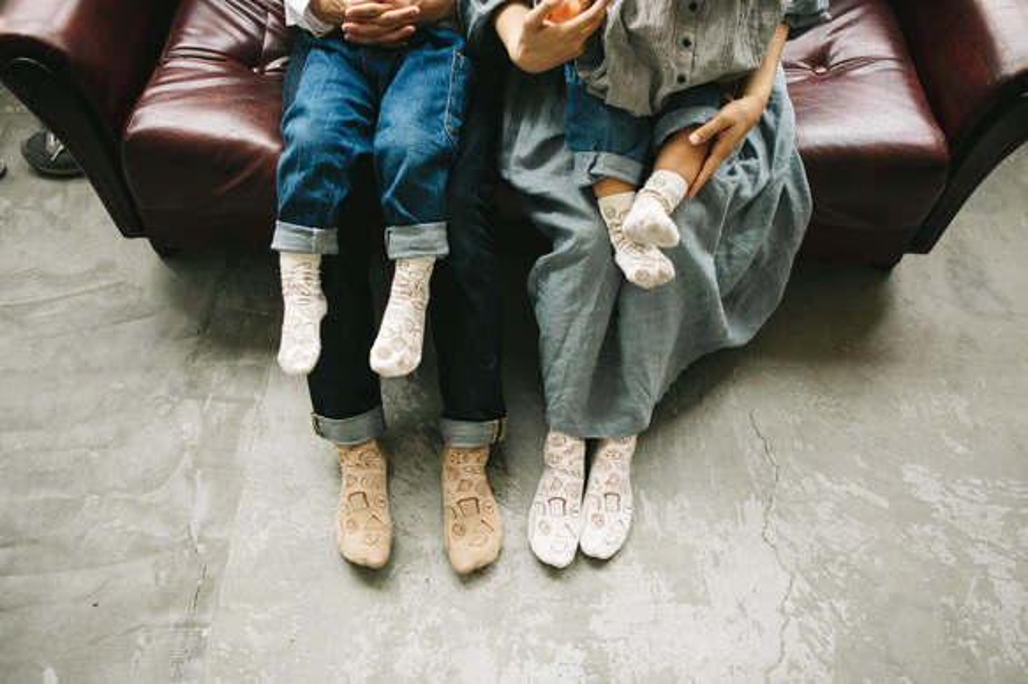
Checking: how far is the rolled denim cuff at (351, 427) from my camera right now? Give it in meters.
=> 1.72
